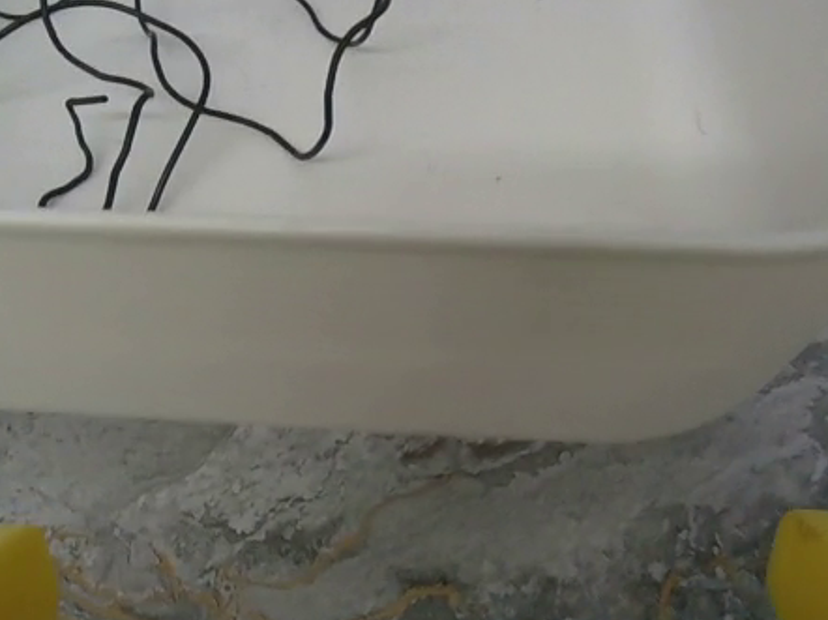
* **jaw alignment to the white plastic tray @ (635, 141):** 2.5 inches to the right and 0.8 inches up.
* **forward distance from fingertips along the tool axis to the white plastic tray:** 5.0 inches.
